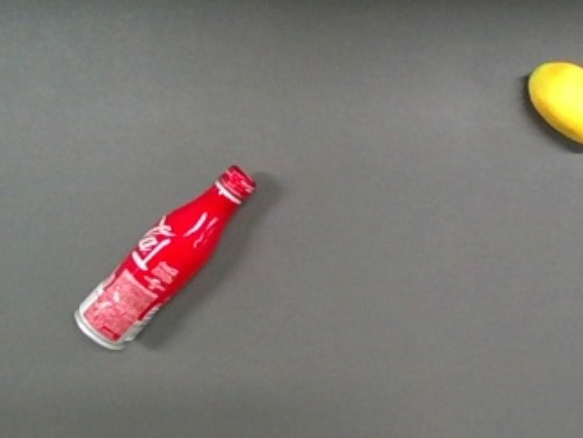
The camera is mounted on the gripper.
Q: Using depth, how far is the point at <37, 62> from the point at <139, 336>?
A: About 23 centimetres
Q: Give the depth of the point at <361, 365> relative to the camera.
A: About 60 centimetres
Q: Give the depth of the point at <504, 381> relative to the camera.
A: About 58 centimetres
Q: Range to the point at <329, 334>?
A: About 60 centimetres
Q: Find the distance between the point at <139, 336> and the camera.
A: About 62 centimetres
